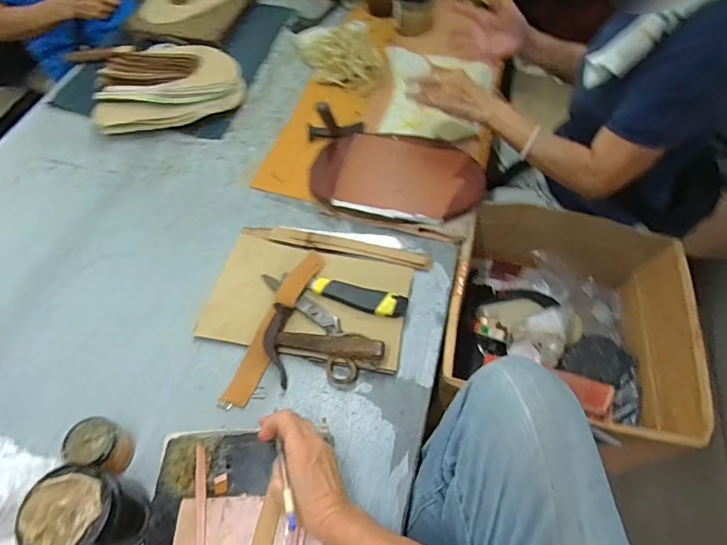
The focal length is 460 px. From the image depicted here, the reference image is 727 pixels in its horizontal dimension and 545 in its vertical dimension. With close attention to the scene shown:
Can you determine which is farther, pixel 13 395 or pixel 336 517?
pixel 13 395

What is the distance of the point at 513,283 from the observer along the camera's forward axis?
942mm

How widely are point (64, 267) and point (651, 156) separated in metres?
0.913

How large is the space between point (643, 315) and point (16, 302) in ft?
3.351

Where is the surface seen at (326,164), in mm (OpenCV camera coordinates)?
(-69, -200, 841)

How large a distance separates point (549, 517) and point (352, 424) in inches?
10.69

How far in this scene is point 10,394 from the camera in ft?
1.990

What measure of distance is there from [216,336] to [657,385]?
67.7cm

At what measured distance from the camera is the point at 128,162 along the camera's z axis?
862mm

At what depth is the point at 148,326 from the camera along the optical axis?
68.2 cm

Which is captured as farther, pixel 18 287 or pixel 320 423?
pixel 18 287

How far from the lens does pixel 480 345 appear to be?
87.8cm

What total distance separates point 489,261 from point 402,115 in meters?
0.350

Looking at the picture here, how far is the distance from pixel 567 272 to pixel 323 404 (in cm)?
55.2

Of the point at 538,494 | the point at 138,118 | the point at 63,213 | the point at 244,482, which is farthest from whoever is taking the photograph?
the point at 138,118

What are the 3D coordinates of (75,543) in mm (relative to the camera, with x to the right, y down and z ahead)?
(-276, 259, 426)

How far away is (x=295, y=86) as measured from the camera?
100.2cm

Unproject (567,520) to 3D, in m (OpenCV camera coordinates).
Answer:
(0.167, 0.204, 0.380)

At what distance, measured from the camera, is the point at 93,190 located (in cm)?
81.4

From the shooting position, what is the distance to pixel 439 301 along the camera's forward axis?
700 millimetres

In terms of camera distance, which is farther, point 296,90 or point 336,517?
point 296,90

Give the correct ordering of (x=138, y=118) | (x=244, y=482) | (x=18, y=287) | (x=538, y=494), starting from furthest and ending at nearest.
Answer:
(x=138, y=118)
(x=18, y=287)
(x=244, y=482)
(x=538, y=494)

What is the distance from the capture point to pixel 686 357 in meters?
0.678
